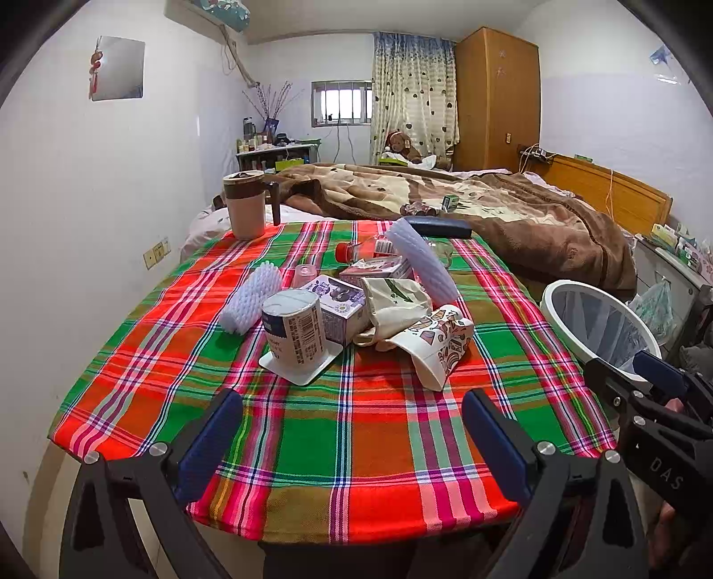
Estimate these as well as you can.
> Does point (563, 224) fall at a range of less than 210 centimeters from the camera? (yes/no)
Yes.
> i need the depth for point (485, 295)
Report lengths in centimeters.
33 centimeters.
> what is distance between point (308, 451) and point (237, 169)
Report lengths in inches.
104 inches.
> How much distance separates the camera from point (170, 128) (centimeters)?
110 centimeters.
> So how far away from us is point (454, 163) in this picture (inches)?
96 inches.
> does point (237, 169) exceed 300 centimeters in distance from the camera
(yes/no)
No.
